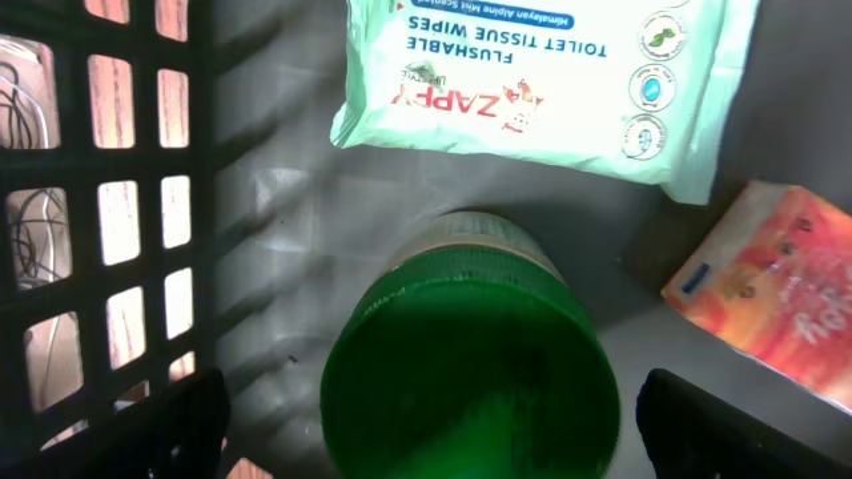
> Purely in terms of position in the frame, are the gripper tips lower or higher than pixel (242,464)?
higher
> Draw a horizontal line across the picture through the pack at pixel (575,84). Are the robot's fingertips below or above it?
below
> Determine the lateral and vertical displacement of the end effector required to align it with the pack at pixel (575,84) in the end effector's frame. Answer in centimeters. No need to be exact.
5 right and 6 up
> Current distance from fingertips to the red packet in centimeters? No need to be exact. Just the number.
11
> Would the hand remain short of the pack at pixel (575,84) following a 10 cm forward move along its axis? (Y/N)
N
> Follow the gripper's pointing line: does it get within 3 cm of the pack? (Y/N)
N
